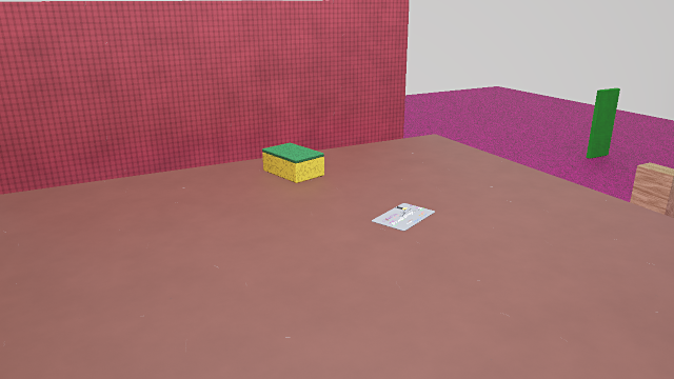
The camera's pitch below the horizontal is 20 degrees.
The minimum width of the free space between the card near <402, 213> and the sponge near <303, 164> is 17.9 centimeters.
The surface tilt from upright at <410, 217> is 90 degrees.
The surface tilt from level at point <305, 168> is 90 degrees.
